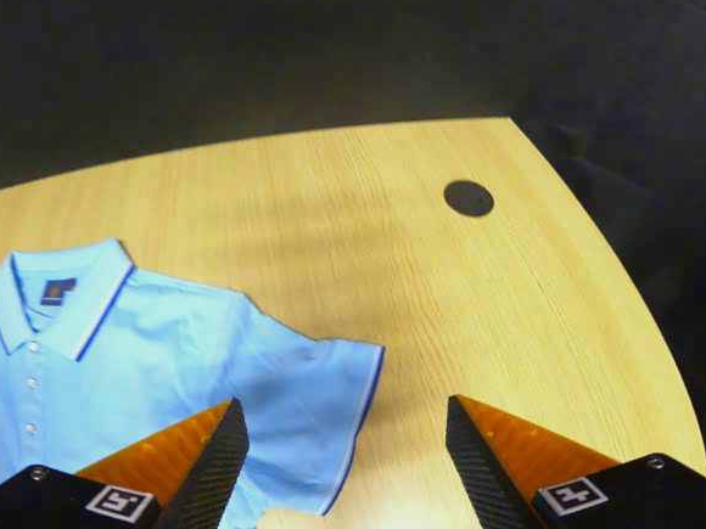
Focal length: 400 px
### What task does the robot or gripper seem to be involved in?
It seems to be handling or folding a shirt laid out on a table.

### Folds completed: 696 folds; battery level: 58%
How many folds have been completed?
696 folds have been completed.

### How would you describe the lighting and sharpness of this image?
Brightly lit tabletop, slightly soft focus, dark background

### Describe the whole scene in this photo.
A light blue polo shirt with dark trim lies on a pale wooden table, partly cut off by the left edge of the view. Two gripper fingers with orange inner parts and black-and-white labels reach in from the bottom corners. The tabletop has a dark round spot near the far right, and the background beyond it is black.

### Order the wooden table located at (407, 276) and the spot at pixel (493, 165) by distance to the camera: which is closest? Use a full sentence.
Of the spot at pixel (493, 165) and the wooden table located at (407, 276), the one nearer the lens is the wooden table located at (407, 276).

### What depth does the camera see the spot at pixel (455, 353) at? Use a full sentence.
From the viewpoint of this photo, the spot at pixel (455, 353) is 282 mm away.

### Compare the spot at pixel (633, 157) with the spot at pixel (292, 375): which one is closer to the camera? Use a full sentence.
Between the spot at pixel (633, 157) and the spot at pixel (292, 375), the lens is nearest to the spot at pixel (292, 375).

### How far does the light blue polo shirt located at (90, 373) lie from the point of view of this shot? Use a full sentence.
The camera depth at the light blue polo shirt located at (90, 373) is 242 mm.

